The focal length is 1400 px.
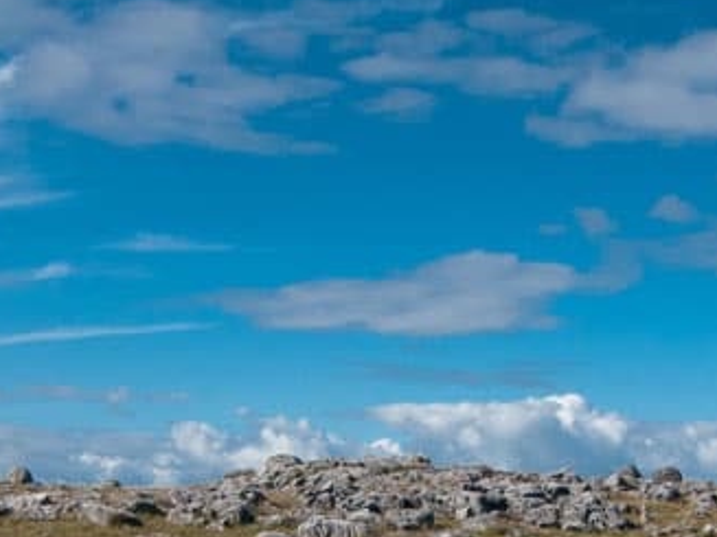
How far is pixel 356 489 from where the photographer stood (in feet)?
178

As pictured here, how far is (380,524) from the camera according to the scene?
4151cm

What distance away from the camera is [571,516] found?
44.3m

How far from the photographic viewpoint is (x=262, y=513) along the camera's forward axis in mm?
49449

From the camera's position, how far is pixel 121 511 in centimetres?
4761

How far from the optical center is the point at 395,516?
147ft

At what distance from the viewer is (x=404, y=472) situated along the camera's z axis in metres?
62.2

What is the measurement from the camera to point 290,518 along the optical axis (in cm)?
4756

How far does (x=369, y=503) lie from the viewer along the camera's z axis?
49.1m
